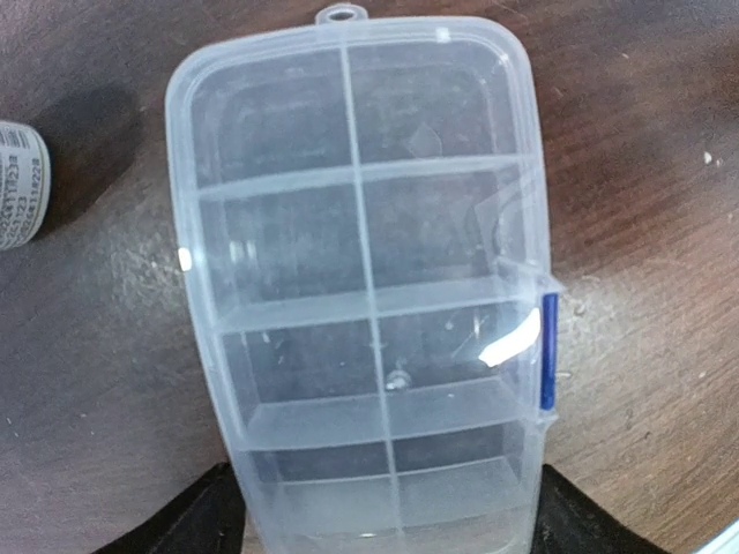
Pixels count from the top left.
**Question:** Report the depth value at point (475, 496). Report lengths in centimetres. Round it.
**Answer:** 8

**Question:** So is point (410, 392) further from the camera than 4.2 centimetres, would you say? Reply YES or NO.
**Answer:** YES

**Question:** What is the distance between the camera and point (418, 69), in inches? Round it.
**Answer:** 3

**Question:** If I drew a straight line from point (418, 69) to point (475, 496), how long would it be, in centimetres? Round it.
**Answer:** 10

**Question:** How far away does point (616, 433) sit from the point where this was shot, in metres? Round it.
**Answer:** 0.10

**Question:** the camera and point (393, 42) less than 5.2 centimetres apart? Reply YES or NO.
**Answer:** NO

